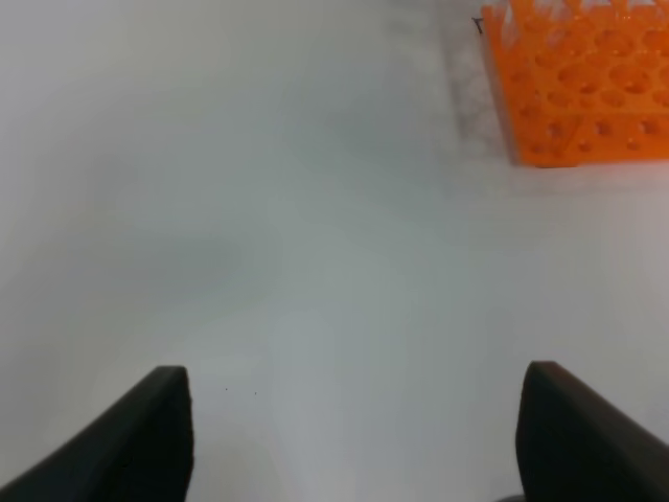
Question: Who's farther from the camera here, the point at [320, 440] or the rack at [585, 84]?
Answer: rack at [585, 84]

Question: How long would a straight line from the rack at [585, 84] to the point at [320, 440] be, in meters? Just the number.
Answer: 0.290

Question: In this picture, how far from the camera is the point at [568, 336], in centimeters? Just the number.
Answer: 38.8

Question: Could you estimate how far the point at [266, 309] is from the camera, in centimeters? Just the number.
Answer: 39.2

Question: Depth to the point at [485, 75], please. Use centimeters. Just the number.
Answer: 50.6

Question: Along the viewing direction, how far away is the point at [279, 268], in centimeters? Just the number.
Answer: 40.8

